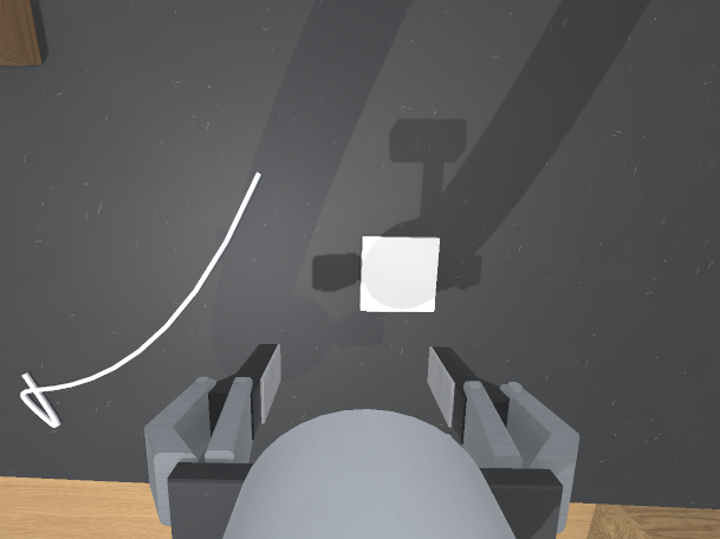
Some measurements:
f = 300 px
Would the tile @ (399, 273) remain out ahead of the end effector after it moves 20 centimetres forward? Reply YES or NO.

NO

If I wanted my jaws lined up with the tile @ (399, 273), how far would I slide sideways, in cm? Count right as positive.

4.1

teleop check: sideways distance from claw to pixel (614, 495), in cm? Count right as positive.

27.8

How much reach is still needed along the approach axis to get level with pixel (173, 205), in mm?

107

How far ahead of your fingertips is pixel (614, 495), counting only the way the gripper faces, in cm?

13.2

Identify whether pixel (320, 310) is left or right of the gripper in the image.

left

